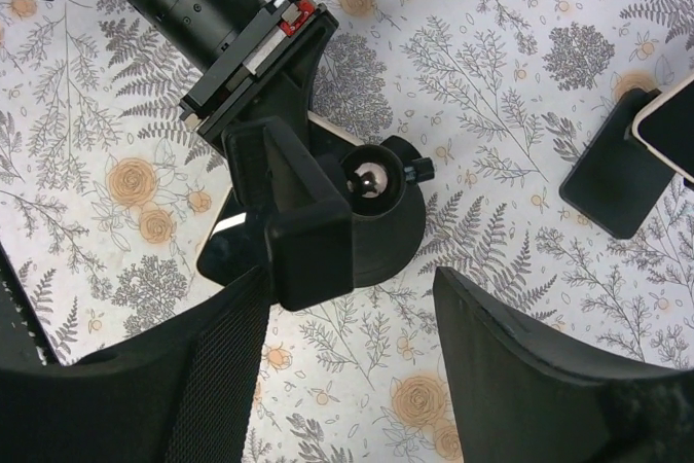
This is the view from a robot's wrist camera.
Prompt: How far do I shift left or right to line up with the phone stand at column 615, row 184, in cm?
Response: 21.5 to the right

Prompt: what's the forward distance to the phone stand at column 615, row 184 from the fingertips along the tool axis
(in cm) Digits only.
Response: 17.4

